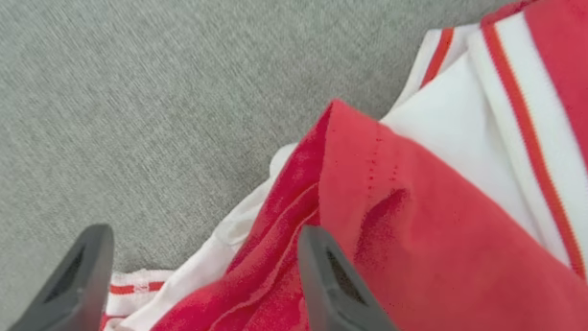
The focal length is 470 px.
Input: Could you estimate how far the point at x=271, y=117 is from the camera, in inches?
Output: I'd say 6.5 inches.
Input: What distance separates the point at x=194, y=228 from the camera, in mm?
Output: The point at x=194, y=228 sits about 169 millimeters away.
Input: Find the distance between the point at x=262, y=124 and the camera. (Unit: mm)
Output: 165 millimeters, roughly.
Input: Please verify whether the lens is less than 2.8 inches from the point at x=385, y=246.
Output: No
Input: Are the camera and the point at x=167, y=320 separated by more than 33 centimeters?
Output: No
